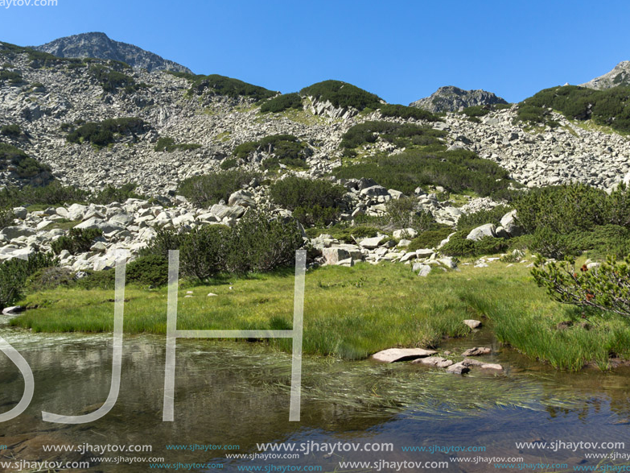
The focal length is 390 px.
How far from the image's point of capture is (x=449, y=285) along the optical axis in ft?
49.5

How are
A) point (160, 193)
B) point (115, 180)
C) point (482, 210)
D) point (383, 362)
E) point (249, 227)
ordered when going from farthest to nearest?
point (115, 180), point (160, 193), point (482, 210), point (249, 227), point (383, 362)

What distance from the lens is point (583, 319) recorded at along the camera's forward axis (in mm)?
8288

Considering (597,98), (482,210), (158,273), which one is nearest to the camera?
(158,273)

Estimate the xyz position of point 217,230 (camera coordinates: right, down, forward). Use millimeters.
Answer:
(-5858, -388, 23514)

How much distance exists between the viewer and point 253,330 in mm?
10087

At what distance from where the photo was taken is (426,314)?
10289 millimetres

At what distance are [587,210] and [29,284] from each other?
93.1ft

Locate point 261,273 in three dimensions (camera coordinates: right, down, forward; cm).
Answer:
(-281, 195, 2070)

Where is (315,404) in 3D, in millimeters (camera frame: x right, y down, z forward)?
(-3, 2288, 5348)

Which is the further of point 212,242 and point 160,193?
point 160,193

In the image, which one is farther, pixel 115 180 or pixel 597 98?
pixel 597 98

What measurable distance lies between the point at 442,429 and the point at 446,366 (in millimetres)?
2760

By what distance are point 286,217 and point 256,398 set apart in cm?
2343

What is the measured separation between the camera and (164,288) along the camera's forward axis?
60.8ft

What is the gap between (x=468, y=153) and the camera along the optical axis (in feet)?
163

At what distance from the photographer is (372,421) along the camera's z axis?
4.75 m

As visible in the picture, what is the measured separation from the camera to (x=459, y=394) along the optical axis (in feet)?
18.1

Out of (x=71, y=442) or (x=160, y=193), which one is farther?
(x=160, y=193)

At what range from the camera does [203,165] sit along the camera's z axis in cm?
5510

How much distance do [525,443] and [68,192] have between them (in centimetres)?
4913

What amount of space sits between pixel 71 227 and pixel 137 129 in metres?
50.8

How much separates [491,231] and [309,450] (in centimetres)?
2197
